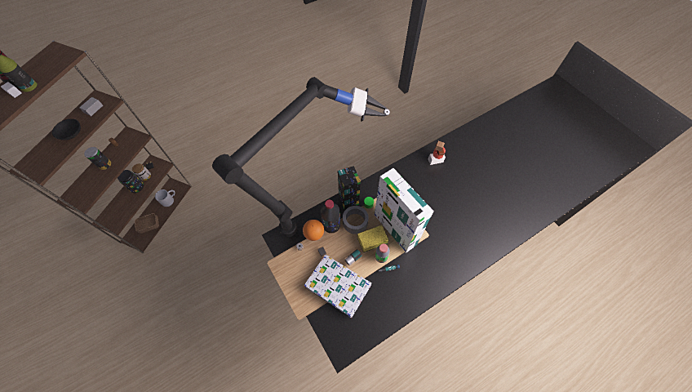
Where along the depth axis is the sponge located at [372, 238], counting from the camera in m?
1.32 meters
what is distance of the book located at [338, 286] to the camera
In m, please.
1.24 meters
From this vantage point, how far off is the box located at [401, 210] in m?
1.15 meters
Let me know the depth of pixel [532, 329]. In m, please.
1.99 meters
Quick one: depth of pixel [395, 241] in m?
1.36 meters
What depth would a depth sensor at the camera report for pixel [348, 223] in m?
1.34 meters
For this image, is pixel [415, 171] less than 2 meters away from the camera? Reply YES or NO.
YES
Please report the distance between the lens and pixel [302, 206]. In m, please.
2.38 meters
